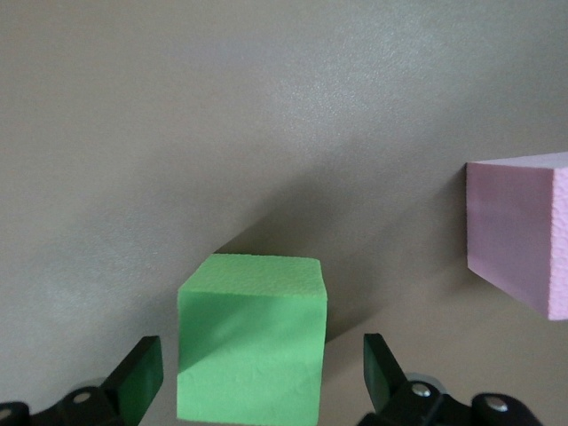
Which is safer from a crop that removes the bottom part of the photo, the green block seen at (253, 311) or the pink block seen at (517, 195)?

The pink block.

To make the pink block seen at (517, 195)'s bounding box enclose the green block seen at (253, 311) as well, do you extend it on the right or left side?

Left.

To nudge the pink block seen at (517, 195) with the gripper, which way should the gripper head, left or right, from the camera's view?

Right.

